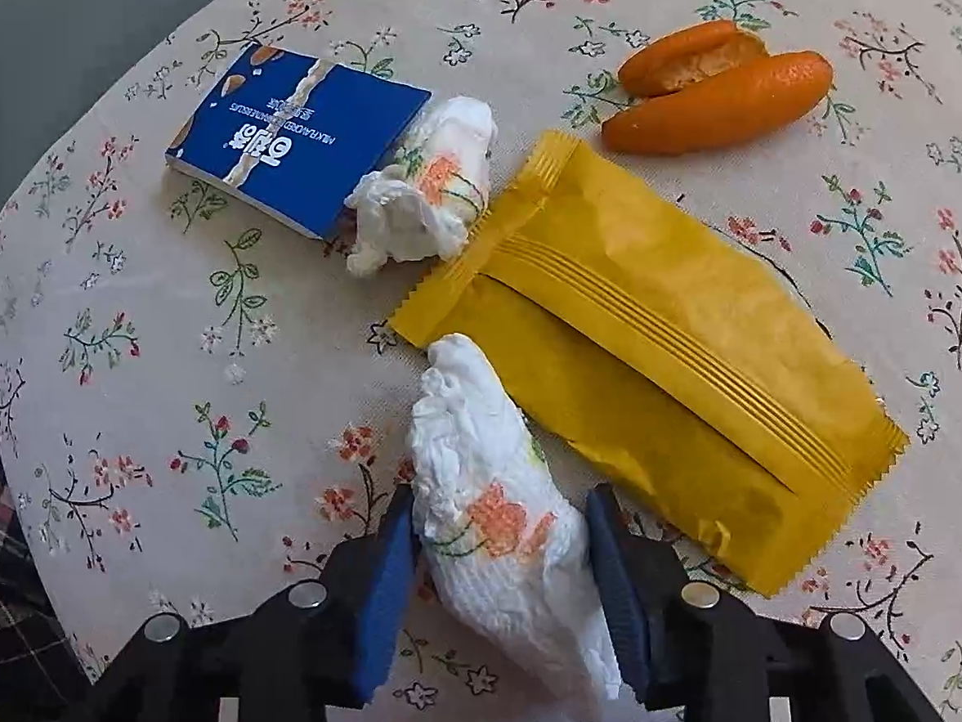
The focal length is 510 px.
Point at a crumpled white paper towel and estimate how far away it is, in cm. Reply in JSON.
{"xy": [498, 515], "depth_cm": 10.6}
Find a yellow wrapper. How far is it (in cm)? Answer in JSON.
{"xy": [646, 360], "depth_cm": 11.3}
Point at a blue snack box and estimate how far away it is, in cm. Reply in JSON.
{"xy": [302, 139], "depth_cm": 13.3}
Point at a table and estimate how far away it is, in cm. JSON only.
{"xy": [188, 409], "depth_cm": 14.1}
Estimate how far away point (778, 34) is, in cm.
14.1
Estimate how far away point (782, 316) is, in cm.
11.2
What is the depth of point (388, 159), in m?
0.13
